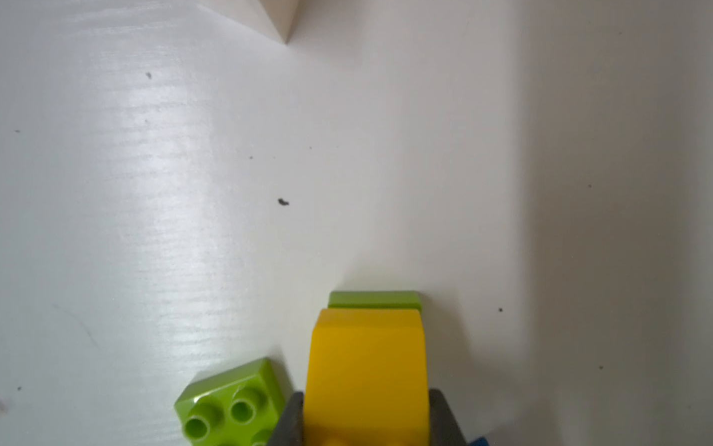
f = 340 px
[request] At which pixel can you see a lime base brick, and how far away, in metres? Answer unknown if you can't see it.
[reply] 375,299, 0.11 m
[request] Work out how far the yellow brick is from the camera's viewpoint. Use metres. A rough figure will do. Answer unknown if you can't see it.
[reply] It's about 0.09 m away.
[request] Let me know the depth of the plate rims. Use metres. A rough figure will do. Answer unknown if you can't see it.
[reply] unknown
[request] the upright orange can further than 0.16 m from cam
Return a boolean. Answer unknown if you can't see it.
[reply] unknown
